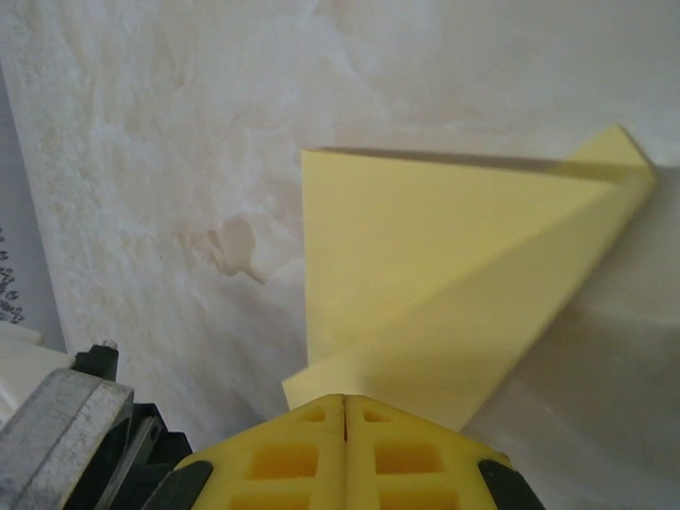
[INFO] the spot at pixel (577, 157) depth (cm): 8
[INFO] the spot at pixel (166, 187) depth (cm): 22
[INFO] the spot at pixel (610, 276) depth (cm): 8
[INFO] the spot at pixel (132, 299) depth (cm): 31
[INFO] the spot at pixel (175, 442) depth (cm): 20
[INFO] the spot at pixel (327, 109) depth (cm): 12
